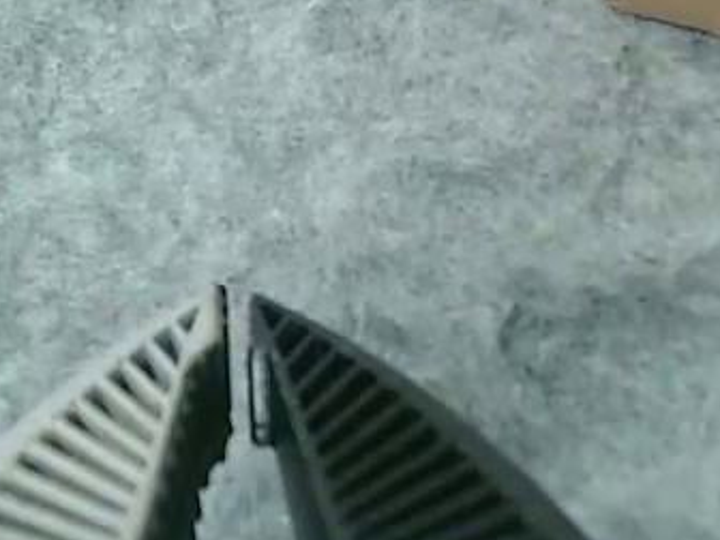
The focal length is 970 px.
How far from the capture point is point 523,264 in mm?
185

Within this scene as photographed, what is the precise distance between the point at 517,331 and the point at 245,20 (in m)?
0.086

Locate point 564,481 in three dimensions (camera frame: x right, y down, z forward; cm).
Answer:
(3.5, 3.6, 17.0)

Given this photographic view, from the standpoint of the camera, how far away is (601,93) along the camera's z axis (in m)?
0.202

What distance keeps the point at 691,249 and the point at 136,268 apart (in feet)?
0.348

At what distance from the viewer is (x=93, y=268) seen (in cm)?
17.6

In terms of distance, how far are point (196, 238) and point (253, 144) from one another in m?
0.023

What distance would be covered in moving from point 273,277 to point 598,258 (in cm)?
6.3

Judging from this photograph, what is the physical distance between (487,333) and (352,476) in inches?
3.40

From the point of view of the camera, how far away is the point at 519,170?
193 mm

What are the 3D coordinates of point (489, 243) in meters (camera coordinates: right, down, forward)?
(0.025, -0.005, 0.186)

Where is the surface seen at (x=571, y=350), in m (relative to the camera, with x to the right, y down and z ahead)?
(0.039, 0.015, 0.179)

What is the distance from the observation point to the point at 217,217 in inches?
7.19

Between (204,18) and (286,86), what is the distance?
24mm

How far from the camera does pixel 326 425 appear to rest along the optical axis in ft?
0.343

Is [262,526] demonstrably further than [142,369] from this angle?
Yes

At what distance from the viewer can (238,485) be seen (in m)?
0.164

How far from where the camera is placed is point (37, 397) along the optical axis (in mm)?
166

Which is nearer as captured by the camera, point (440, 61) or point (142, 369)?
point (142, 369)

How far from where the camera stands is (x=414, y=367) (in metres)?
0.175

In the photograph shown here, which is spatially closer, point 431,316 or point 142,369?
point 142,369
